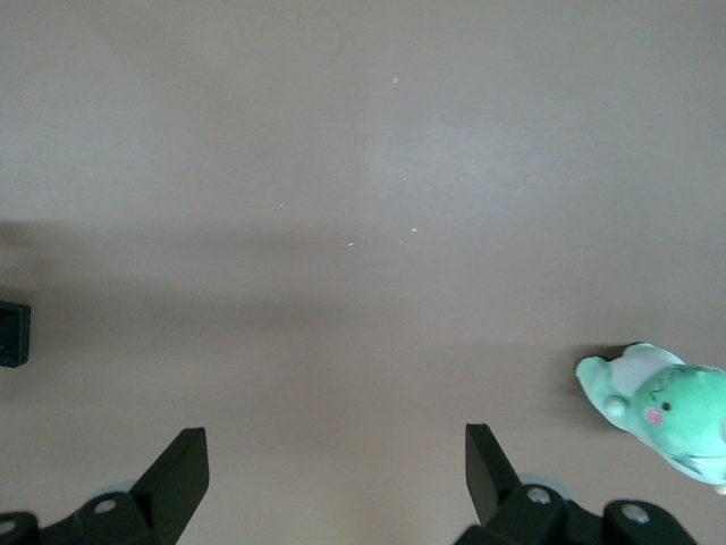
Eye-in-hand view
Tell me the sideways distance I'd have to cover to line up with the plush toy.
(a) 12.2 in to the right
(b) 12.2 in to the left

a

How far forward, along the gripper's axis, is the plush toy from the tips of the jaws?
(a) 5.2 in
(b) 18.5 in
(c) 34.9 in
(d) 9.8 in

d

